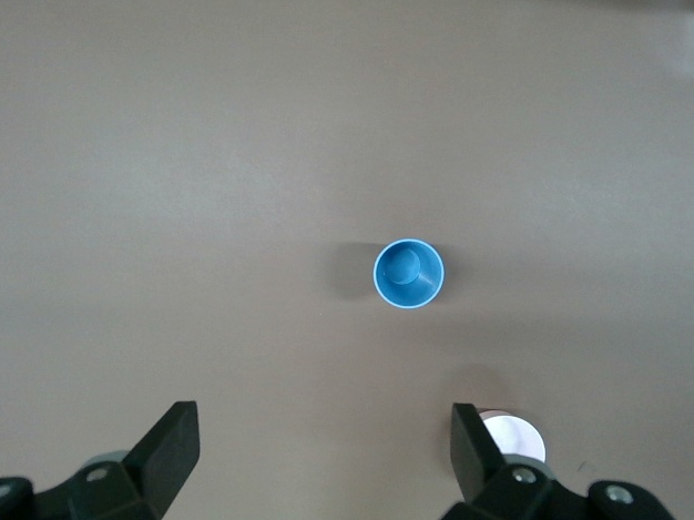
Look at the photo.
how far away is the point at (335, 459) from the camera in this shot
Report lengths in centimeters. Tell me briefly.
Relative to the camera, the point at (335, 459) sits at a depth of 64.0 centimeters.
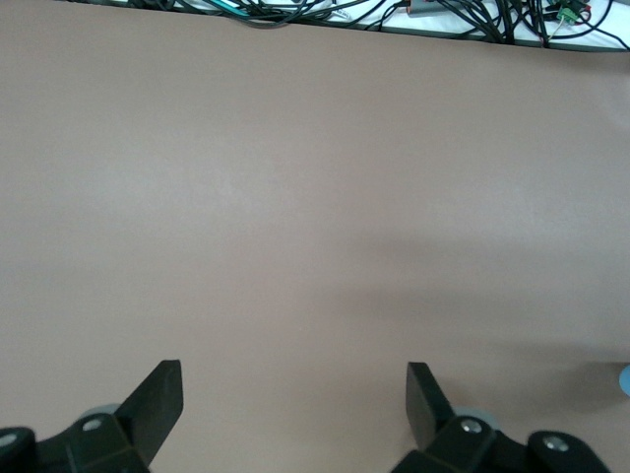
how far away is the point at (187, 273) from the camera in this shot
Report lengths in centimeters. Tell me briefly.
Relative to the camera, the point at (187, 273) sits at a depth of 60.6 centimeters.
